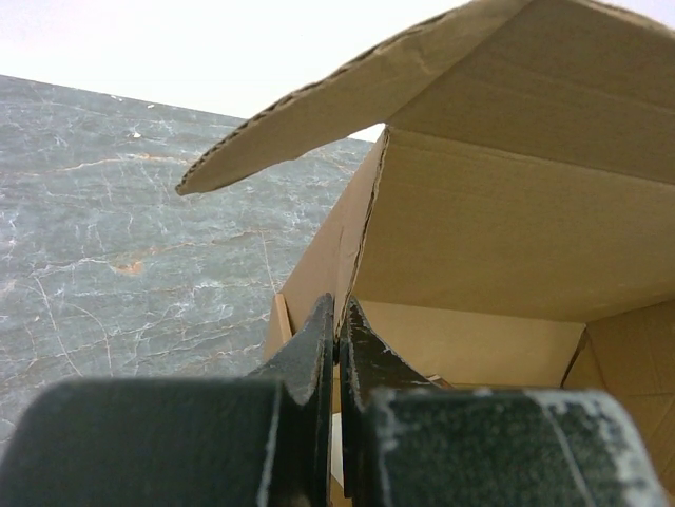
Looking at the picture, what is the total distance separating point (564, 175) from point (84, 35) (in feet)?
1.69

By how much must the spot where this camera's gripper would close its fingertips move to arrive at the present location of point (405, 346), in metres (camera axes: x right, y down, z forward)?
(0.042, 0.039, 0.114)

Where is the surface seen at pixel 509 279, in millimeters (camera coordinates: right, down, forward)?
(88, 13, 220)

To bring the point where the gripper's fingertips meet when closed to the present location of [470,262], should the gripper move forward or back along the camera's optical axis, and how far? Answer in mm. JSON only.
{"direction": "forward", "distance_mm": 50}

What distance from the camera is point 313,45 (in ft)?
1.65

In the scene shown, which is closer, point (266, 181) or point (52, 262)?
point (52, 262)

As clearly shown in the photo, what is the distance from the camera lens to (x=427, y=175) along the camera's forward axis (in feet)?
0.45

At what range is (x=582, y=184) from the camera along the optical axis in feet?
0.46

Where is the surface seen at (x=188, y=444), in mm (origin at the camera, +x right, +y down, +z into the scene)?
(-12, 14, 31)

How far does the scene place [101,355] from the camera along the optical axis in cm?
25.4

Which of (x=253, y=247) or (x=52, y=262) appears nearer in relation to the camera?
(x=52, y=262)

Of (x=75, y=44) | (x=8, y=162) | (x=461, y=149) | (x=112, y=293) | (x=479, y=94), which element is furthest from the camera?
(x=75, y=44)

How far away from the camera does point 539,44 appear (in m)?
0.08

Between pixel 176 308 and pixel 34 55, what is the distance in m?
0.37

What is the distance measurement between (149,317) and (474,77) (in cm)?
26.4

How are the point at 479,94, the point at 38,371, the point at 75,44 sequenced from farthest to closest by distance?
1. the point at 75,44
2. the point at 38,371
3. the point at 479,94

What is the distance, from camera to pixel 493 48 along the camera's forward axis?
8.3cm

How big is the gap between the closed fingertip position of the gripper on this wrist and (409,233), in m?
0.05

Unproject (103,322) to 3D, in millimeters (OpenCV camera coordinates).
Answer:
(-158, 45, 270)

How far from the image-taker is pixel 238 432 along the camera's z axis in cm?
3.1

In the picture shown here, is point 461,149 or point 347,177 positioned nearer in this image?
point 461,149

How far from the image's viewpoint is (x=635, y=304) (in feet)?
0.87

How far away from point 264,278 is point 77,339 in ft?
0.44

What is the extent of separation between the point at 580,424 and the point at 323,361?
6.3 cm

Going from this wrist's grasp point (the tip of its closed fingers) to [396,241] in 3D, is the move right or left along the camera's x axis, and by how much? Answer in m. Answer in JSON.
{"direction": "right", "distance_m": 0.025}

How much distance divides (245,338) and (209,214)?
13.4 centimetres

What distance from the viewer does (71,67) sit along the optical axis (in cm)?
46.4
